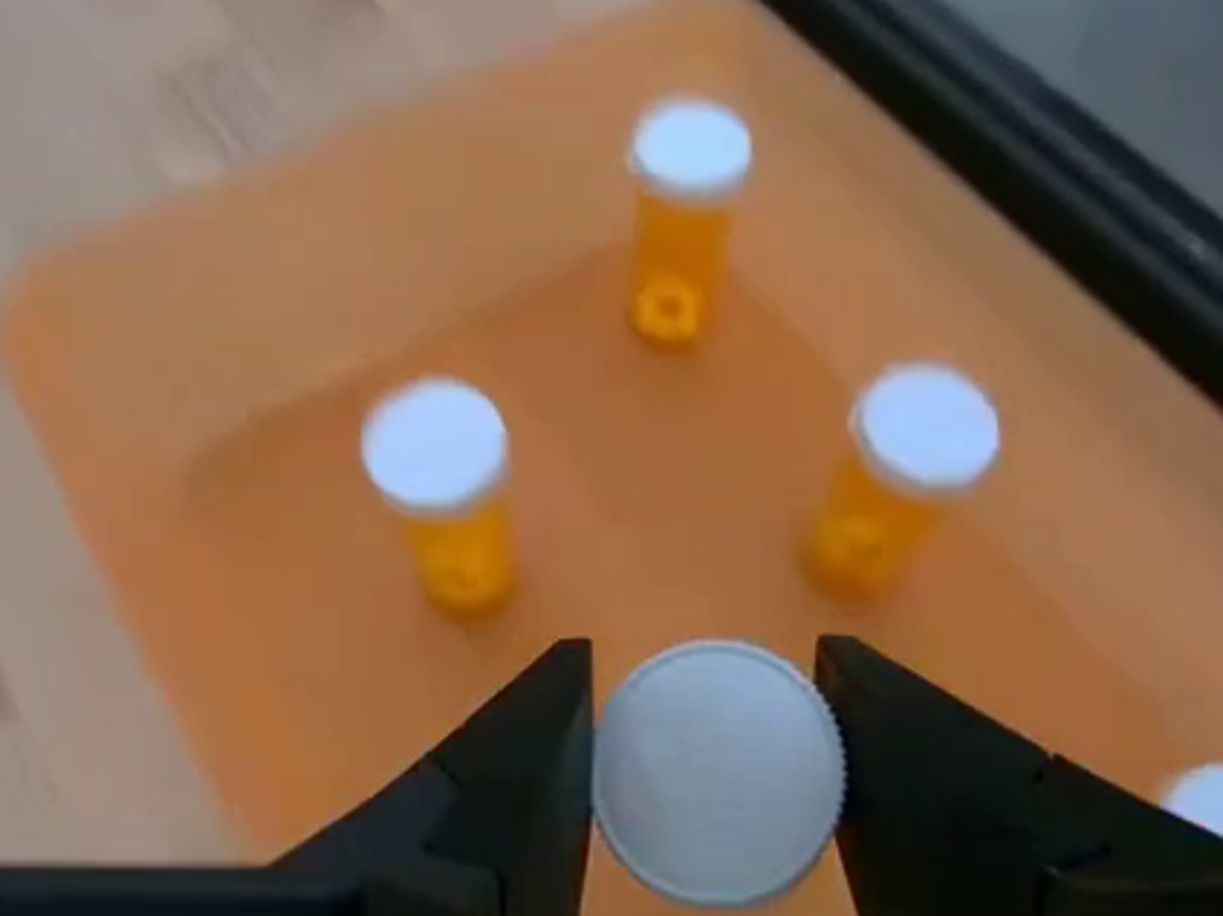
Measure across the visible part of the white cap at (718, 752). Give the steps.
Physical span ≈ 2.5 cm
Endpoints: (718, 642), (718, 905)
Apparent span = 905 − 642 = 263 px
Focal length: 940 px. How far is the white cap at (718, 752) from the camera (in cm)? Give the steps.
Distance from the camera = focal length × physical span / apparent span = 940 × 2.5 / 263 = 8.9 cm
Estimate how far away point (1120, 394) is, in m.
0.253
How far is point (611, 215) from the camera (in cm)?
27.8
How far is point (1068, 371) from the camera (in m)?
0.256
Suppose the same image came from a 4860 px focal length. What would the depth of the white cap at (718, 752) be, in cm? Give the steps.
Distance from the camera = focal length × physical span / apparent span = 4860 × 2.5 / 263 = 46.2 cm
